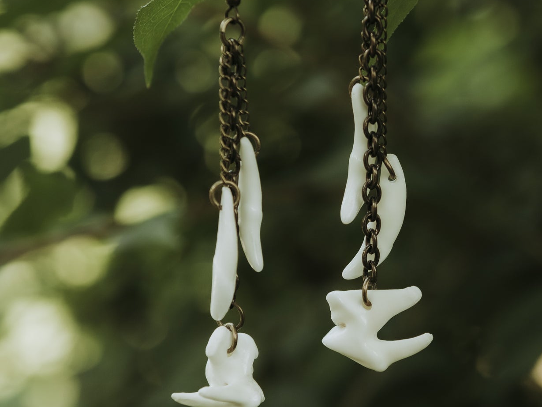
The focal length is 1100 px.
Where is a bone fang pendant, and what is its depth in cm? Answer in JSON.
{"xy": [355, 160], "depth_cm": 23.3}
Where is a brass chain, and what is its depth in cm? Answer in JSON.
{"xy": [233, 118], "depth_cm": 23.9}
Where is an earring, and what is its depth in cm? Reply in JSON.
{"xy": [233, 230], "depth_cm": 23.3}
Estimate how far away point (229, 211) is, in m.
0.234
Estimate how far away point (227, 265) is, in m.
0.229
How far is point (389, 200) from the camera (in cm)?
23.4
